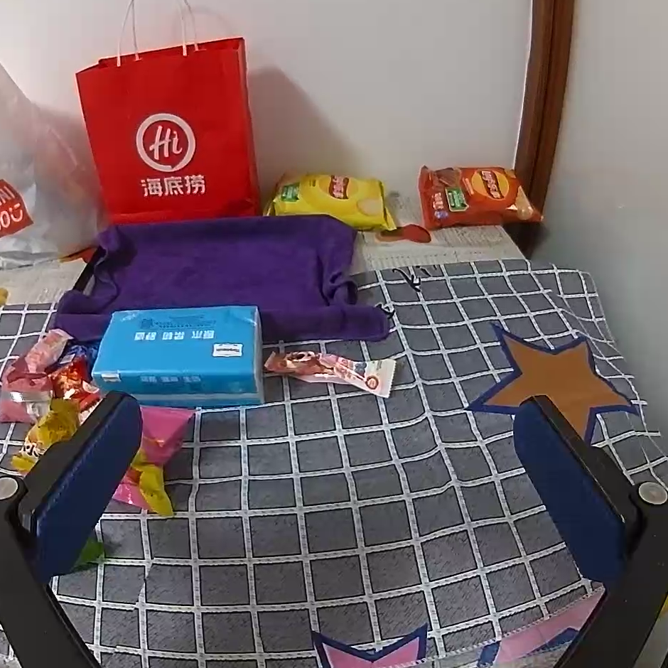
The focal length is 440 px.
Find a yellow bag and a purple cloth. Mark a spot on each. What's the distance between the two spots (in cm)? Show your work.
Yellow bag: at (357, 202), depth: about 62.9 cm
Purple cloth: at (282, 266), depth: about 55.6 cm
Difference across the image: about 13.7 cm
Depth difference = 62.9 - 55.6 = 7.3 cm
Straight-line distance = sqrt(difference across the image^2 + depth difference^2) = sqrt(13.7^2 + 7.3^2) = 15.5 cm
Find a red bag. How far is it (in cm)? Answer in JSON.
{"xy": [168, 115], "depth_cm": 50.9}
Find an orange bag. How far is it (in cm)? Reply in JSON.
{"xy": [487, 195], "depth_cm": 64.7}
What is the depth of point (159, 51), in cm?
54.0
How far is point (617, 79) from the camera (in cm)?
46.1
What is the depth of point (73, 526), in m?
0.066
